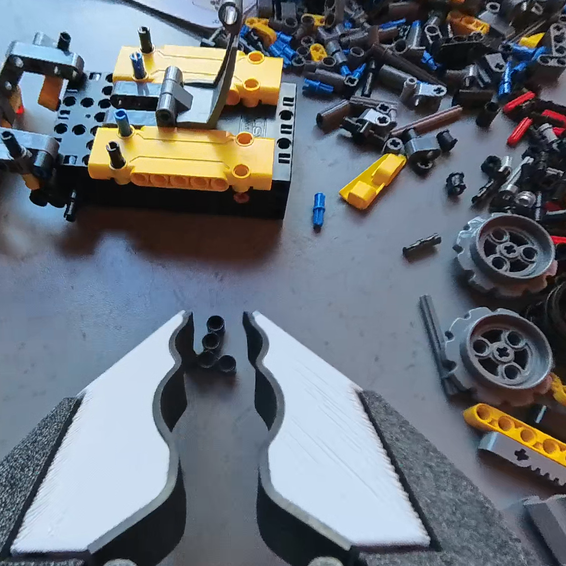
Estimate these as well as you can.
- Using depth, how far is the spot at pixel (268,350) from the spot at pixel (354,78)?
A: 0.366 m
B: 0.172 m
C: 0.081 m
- B
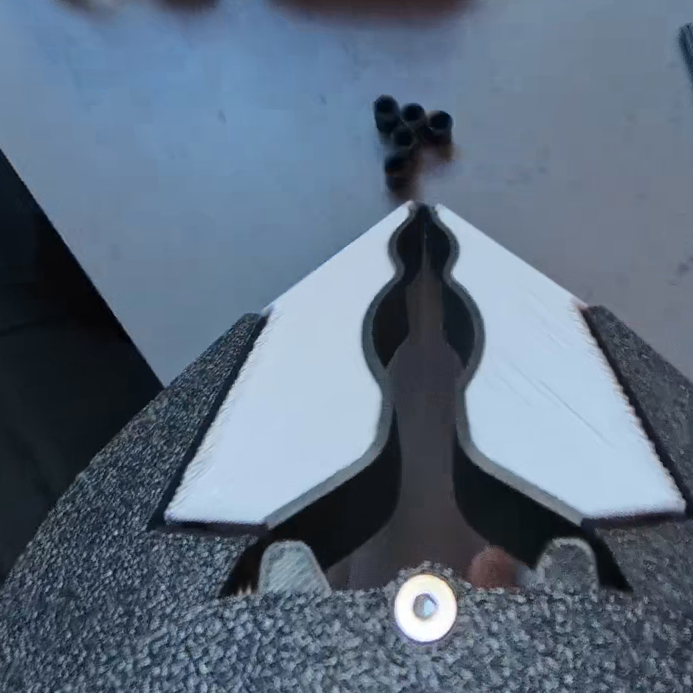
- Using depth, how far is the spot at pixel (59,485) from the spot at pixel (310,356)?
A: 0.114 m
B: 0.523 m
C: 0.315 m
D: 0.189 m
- D
